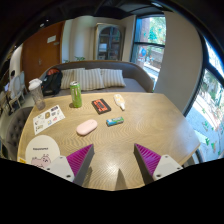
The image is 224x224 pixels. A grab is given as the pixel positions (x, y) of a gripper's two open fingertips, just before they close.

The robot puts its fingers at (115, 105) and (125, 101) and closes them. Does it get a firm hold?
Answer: Yes

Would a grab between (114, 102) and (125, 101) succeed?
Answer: Yes

